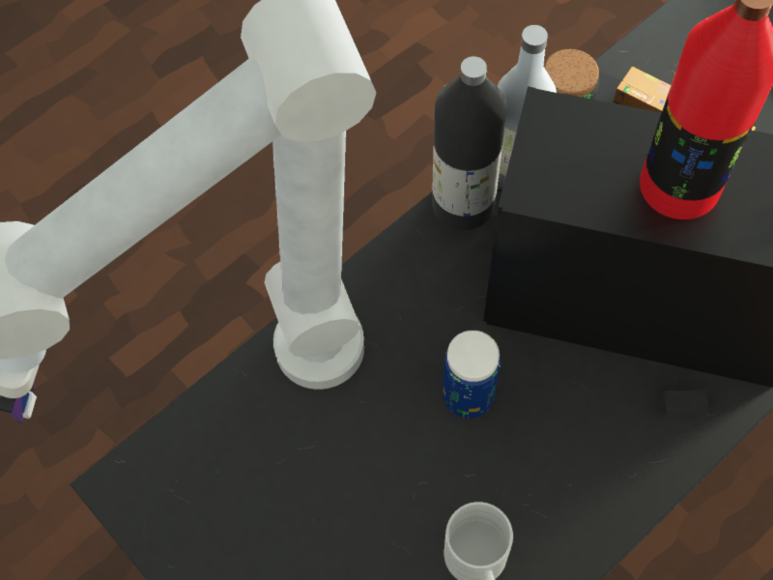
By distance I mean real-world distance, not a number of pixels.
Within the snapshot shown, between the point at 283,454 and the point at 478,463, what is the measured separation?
0.811 ft

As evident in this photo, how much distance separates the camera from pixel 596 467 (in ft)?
4.657

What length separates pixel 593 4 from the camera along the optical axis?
2575 millimetres

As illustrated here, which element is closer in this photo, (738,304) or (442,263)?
(738,304)

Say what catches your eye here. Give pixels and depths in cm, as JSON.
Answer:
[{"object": "jar", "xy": [471, 373], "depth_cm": 132.7}]

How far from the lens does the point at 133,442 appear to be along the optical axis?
144.8 centimetres

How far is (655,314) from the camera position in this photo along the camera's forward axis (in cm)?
136.2

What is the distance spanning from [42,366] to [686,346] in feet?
4.337

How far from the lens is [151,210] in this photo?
0.997 m

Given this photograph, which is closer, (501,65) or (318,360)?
(318,360)

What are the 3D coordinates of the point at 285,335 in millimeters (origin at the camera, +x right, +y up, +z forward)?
(-120, -55, 1348)

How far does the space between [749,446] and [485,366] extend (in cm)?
98.4

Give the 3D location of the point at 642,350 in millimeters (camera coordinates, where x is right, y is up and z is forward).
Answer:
(330, -78, 1460)

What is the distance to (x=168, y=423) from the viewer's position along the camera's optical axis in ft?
4.782

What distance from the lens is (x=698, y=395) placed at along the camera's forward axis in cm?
143.5

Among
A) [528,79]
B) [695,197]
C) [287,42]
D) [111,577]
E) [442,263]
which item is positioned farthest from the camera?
[111,577]

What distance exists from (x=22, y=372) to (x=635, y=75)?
950 millimetres

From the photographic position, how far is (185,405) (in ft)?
4.817
